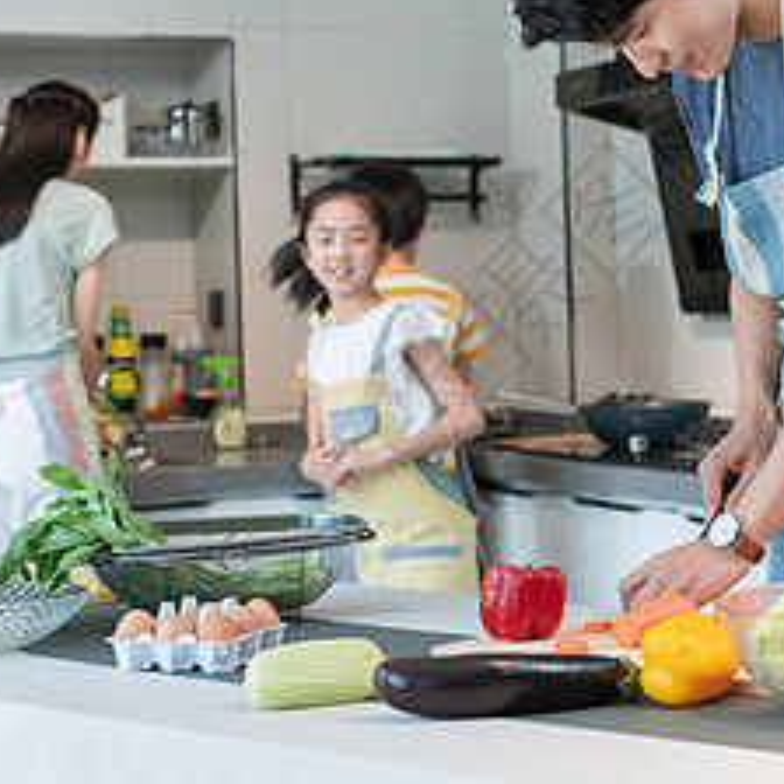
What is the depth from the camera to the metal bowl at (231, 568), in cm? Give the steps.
Edge pixels: (97, 552), (351, 552)
Real span parallel to the image plane ≈ 24.8 cm
Span in pixels = 351 - 97 = 254 px
Focal length ≈ 1970 px
Depth = focal length * real span / span in pixels = 1970 * 24.8 / 254 = 192.3 cm
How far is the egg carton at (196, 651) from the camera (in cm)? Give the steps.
Edge pixels: (112, 655), (283, 641)
Real span parallel to the image plane ≈ 15.0 cm
Span in pixels = sqrt((283 - 112)^2 + (655 - 641)^2) = 172 px
Depth = focal length * real span / span in pixels = 1970 * 15.0 / 172 = 171.8 cm
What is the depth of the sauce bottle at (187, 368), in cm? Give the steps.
Edge pixels: (188, 309), (190, 414)
Real span parallel to the image plane ≈ 24.9 cm
Span in pixels = sqrt((190 - 188)^2 + (414 - 309)^2) = 105 px
Depth = focal length * real span / span in pixels = 1970 * 24.9 / 105 = 467.2 cm
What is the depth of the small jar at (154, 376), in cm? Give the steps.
Edge pixels: (152, 332), (161, 420)
Real span parallel to the image plane ≈ 21.1 cm
Span in pixels = sqrt((161 - 152)^2 + (420 - 332)^2) = 88 px
Depth = focal length * real span / span in pixels = 1970 * 21.1 / 88 = 472.4 cm
